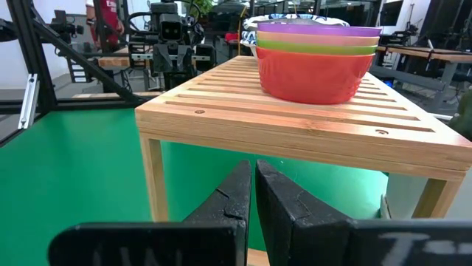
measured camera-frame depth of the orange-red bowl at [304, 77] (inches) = 8.0
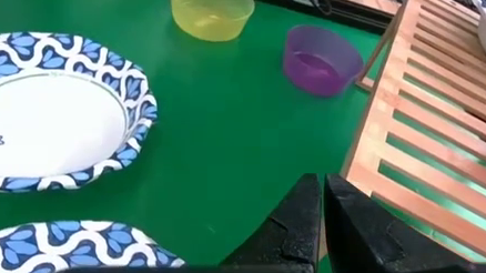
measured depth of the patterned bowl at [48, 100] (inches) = 13.7
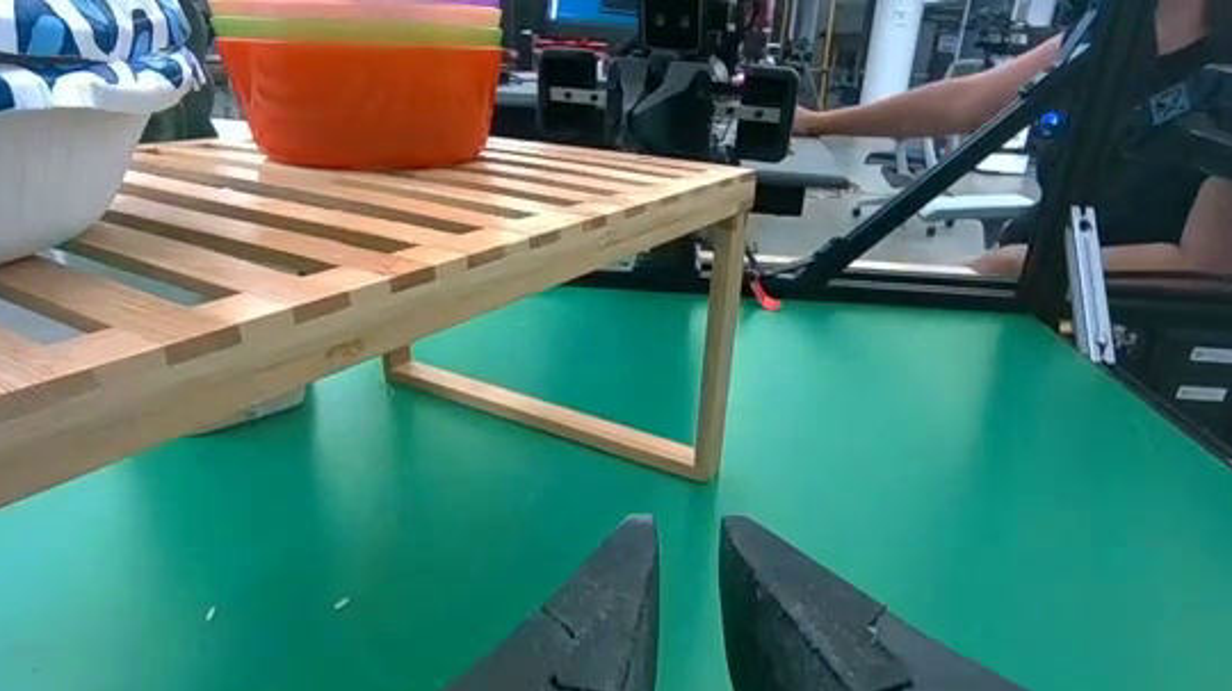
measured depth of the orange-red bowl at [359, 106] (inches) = 11.2
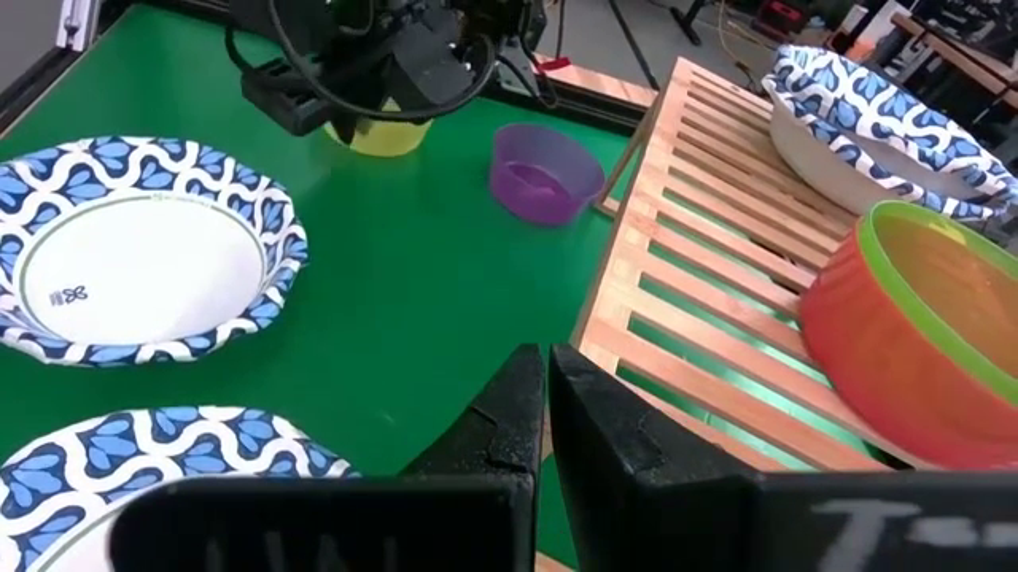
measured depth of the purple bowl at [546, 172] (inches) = 22.0
